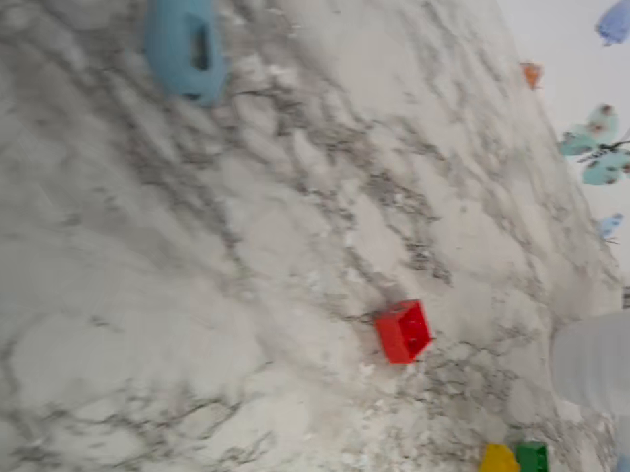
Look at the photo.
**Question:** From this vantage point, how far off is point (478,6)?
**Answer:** Approx. 48.4 centimetres

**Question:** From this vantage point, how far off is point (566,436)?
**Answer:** Approx. 50.8 centimetres

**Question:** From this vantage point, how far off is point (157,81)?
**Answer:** Approx. 24.0 centimetres

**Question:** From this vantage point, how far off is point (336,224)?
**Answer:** Approx. 30.1 centimetres

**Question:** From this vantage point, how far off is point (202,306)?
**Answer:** Approx. 23.3 centimetres

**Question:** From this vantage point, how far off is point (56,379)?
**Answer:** Approx. 19.2 centimetres

